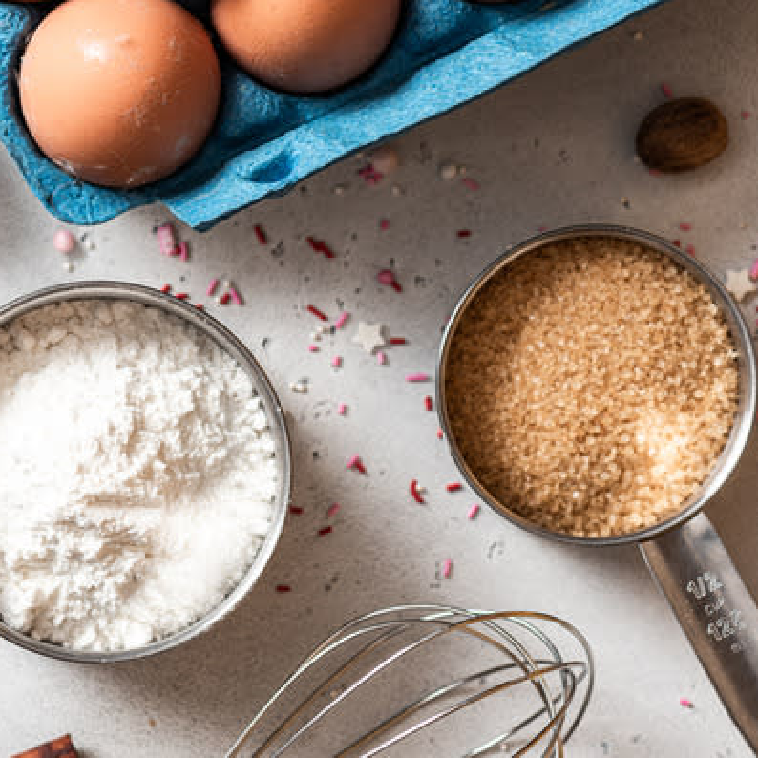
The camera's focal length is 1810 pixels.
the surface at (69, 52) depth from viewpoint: 36.6 centimetres
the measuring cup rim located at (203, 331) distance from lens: 40.5 centimetres
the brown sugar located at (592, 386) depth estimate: 40.5 centimetres
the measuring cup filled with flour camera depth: 38.7 centimetres
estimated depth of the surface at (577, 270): 41.0 centimetres
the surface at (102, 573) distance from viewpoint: 39.3 centimetres
